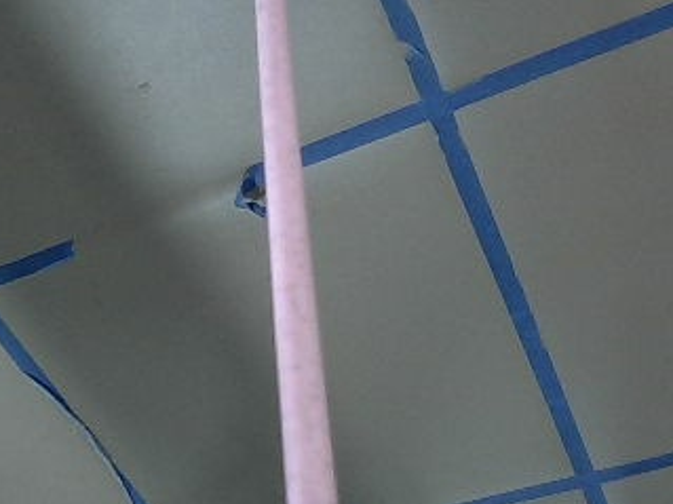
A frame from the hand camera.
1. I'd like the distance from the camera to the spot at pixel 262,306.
About 47.1 centimetres from the camera.
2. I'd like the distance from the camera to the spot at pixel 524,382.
About 50.0 centimetres from the camera.
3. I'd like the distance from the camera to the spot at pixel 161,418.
About 51.4 centimetres from the camera.
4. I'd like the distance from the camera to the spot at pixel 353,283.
About 46.3 centimetres from the camera.
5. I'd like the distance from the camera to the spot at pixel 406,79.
About 40.3 centimetres from the camera.
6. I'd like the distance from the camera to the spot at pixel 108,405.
About 50.9 centimetres from the camera.
